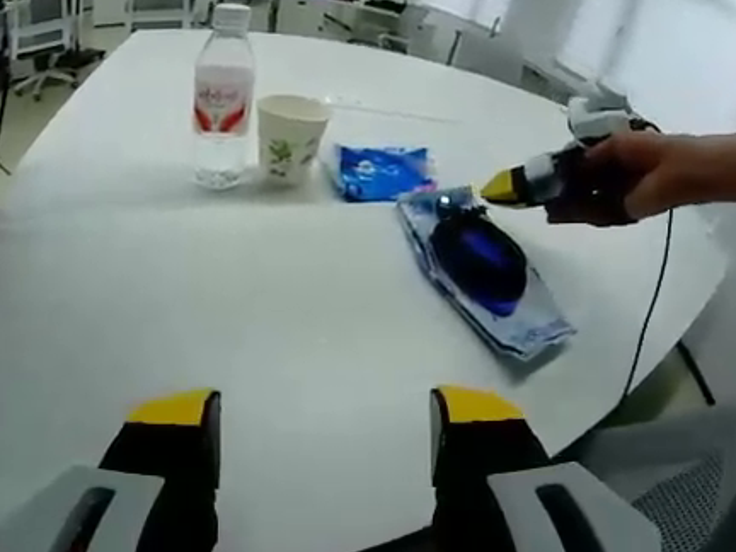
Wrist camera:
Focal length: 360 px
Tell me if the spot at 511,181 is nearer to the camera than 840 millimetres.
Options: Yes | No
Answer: Yes
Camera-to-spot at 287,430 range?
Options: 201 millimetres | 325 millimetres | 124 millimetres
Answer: 201 millimetres
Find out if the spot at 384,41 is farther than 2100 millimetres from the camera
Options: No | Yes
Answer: Yes
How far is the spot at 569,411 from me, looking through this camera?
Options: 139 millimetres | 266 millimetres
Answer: 266 millimetres
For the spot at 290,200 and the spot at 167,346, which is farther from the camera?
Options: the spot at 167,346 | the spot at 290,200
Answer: the spot at 290,200
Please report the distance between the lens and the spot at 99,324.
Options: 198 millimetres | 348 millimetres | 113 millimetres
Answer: 198 millimetres
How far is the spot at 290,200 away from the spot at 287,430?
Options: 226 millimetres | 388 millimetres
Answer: 226 millimetres
